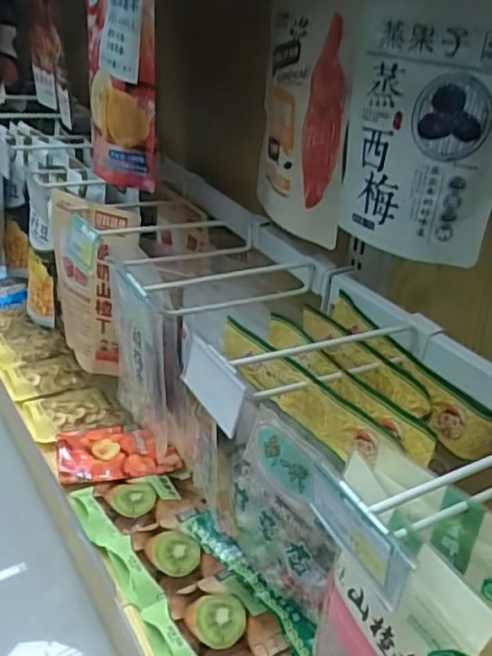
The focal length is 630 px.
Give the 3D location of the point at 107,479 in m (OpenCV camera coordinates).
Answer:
(-0.187, 0.204, 0.847)

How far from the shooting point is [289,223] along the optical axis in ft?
2.044

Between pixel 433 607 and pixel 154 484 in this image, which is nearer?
pixel 433 607

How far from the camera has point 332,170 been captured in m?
0.563

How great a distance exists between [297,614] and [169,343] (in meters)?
0.301

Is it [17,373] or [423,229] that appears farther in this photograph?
[17,373]

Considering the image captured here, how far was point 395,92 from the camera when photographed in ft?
1.603

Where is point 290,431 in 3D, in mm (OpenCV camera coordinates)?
(38, 88, 536)

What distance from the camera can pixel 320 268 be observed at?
0.652 m

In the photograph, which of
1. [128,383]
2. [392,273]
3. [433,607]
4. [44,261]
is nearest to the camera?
[433,607]

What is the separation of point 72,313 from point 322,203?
43.9 centimetres

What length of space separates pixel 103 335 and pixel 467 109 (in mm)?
556

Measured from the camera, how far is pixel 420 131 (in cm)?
46.6

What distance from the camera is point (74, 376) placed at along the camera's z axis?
103.4 cm

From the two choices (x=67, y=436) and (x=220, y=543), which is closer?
(x=220, y=543)

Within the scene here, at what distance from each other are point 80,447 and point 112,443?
0.146 feet

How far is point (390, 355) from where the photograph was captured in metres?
0.565

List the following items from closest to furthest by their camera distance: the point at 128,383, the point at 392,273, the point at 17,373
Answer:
the point at 392,273 → the point at 128,383 → the point at 17,373

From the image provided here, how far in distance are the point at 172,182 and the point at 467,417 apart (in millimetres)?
506

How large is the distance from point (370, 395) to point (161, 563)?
35.7cm

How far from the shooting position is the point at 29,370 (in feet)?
3.324

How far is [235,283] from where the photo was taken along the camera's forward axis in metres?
0.677

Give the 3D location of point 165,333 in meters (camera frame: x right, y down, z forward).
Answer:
(-0.087, 0.005, 0.677)
